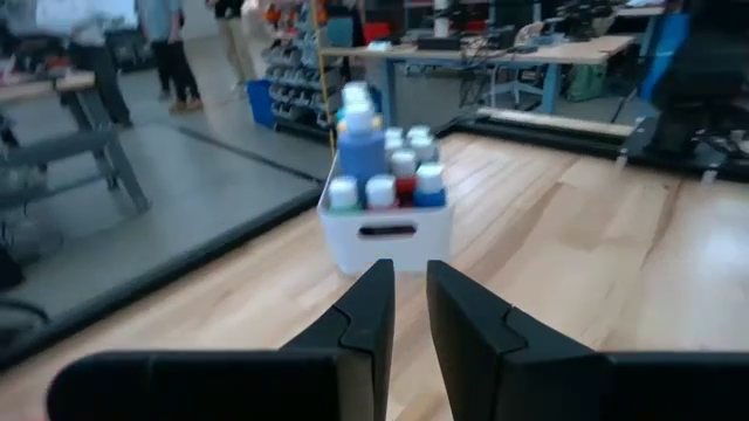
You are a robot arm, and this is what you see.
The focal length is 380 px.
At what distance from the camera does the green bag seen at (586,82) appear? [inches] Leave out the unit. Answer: 131.1
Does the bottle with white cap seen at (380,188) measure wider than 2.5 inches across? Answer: no
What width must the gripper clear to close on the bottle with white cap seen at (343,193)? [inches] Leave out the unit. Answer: 1.2
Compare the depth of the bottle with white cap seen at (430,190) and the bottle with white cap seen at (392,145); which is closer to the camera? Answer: bottle with white cap seen at (430,190)
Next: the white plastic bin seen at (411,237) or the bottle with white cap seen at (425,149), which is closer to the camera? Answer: white plastic bin
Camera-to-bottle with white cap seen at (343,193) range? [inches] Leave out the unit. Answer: 14.5
